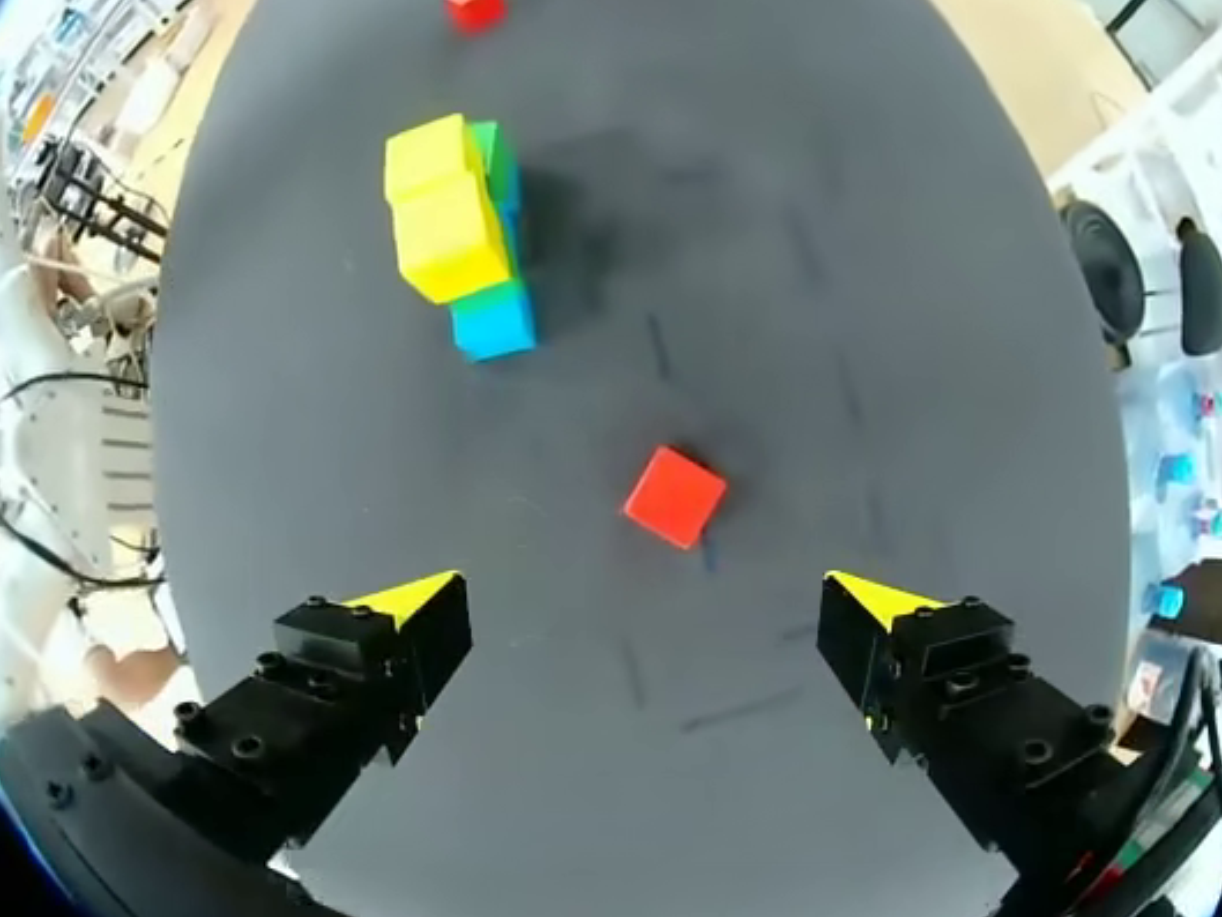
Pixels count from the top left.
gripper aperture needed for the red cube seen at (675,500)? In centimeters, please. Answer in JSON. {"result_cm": 3.0}
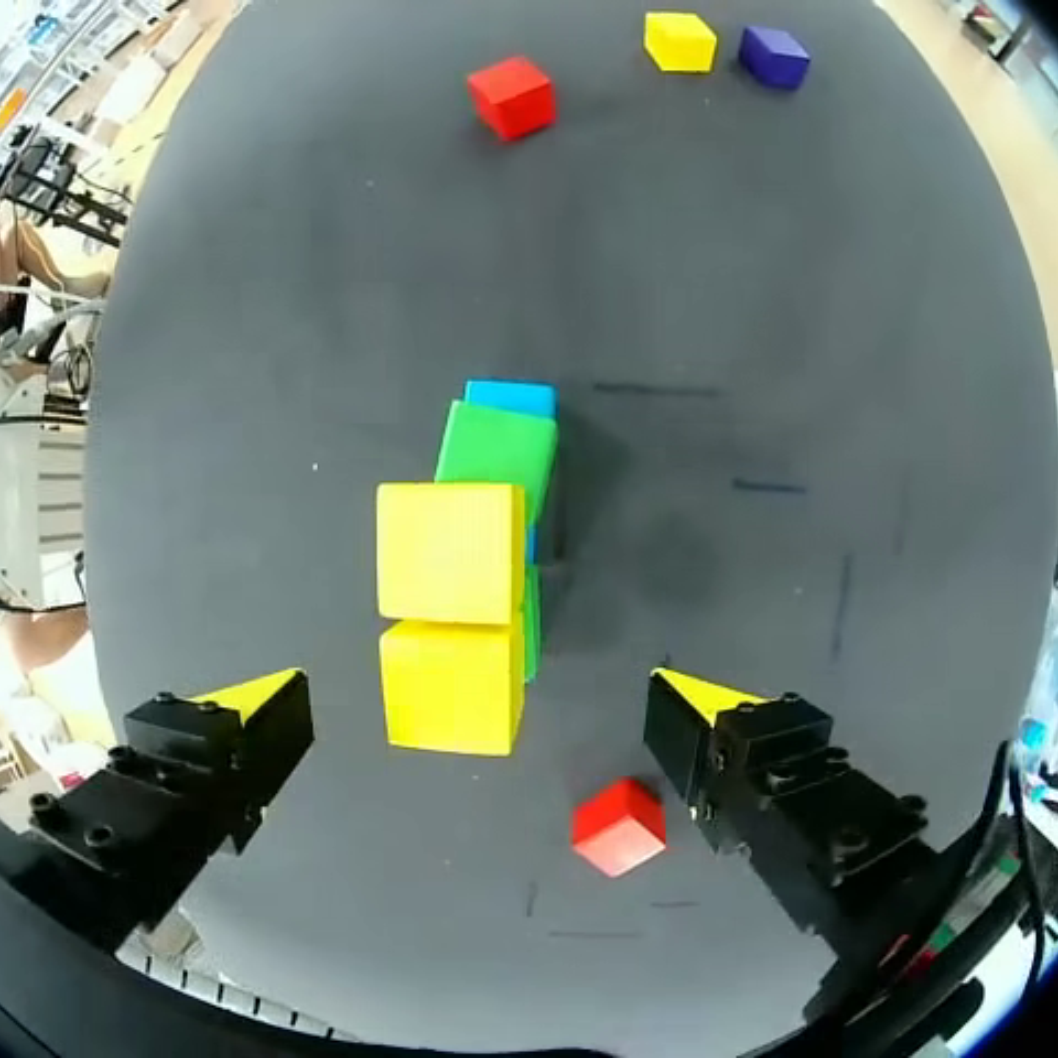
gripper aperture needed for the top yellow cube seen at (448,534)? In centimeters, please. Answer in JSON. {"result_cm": 3.2}
